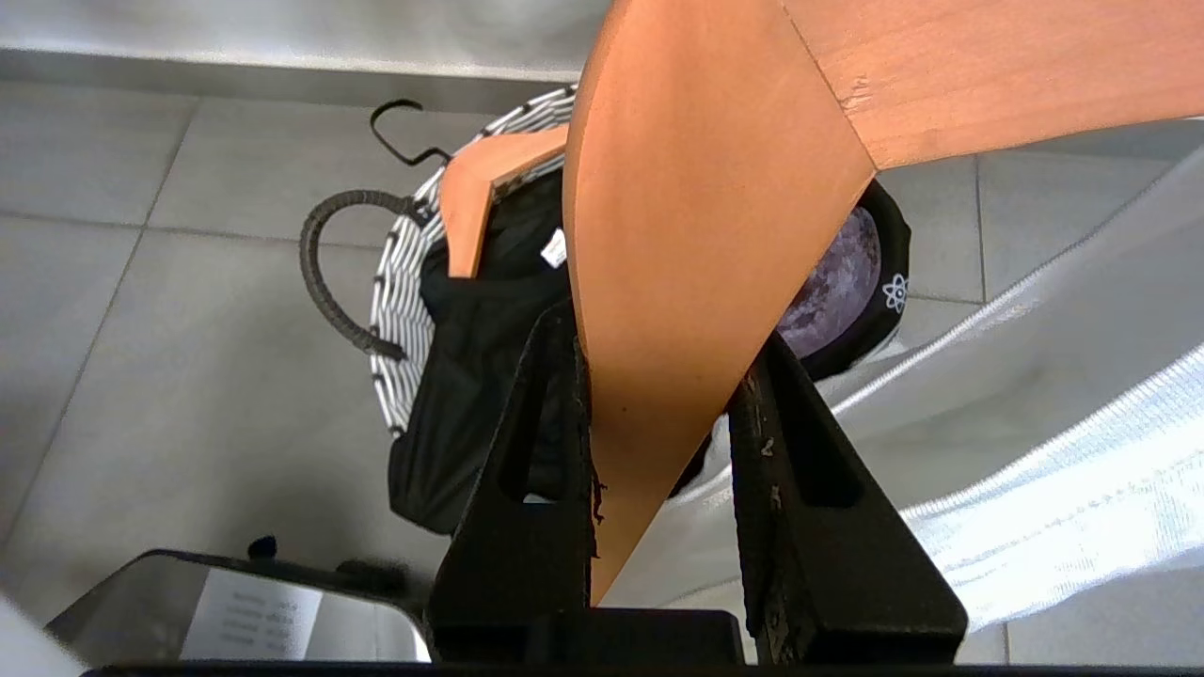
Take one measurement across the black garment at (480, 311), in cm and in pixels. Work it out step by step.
Actual span ~ 26.5 cm
Edges: (390, 494), (547, 176)
Apparent span = sqrt((547 - 390)**2 + (494 - 176)**2) = 355 px
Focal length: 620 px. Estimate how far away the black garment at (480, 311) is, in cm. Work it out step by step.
Distance from the camera = focal length * actual span / apparent span = 620 * 26.5 / 355 = 46.3 cm
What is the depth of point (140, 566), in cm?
49.7
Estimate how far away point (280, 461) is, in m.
0.78
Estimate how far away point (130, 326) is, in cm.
85.6
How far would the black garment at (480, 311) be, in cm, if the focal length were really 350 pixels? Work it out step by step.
Distance from the camera = focal length * actual span / apparent span = 350 * 26.5 / 355 = 26.1 cm
